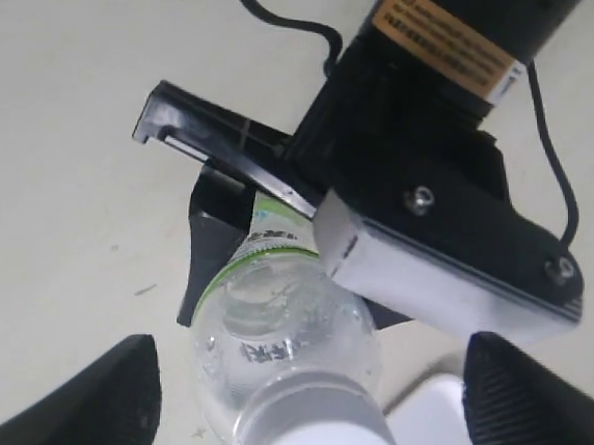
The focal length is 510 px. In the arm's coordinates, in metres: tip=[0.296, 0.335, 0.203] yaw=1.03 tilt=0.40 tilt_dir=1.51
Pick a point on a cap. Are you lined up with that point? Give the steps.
Cap: at (313, 438)
Going straight down, the gripper lands at: (270, 321)
Error right in the picture ≈ -0.002 m
Error up in the picture ≈ -0.012 m
Picture right, in the arm's axes = (cos(yaw), sin(yaw)) = (cos(1.03), sin(1.03)) = (0.515, 0.857)
Picture up, in the arm's axes = (-sin(yaw), cos(yaw)) = (-0.857, 0.515)
Move = error right × picture right + error up × picture up = -0.002 × (0.515, 0.857) + (-0.012) × (-0.857, 0.515) = (0.009, -0.008) m
New position = tip + move = (0.296, 0.335) + (0.009, -0.008) = (0.305, 0.327) m
Length of the move = √(0.009² + (-0.008)²) = 0.012 m
Lined up (within 0.02 m)? 0.012 < 0.02, so yes
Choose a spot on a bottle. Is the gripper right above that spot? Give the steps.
Bottle: at (287, 363)
Going straight down, the gripper lands at: (270, 321)
Error right in the picture ≈ 0.001 m
Error up in the picture ≈ -0.007 m
Picture right, in the arm's axes = (cos(yaw), sin(yaw)) = (cos(1.03), sin(1.03)) = (0.515, 0.857)
Picture up, in the arm's axes = (-sin(yaw), cos(yaw)) = (-0.857, 0.515)
Move = error right × picture right + error up × picture up = 0.001 × (0.515, 0.857) + (-0.007) × (-0.857, 0.515) = (0.007, -0.003) m
New position = tip + move = (0.296, 0.335) + (0.007, -0.003) = (0.303, 0.332) m
Length of the move = √(0.007² + (-0.003)²) = 0.008 m
Lined up (within 0.02 m)? 0.008 < 0.02, so yes
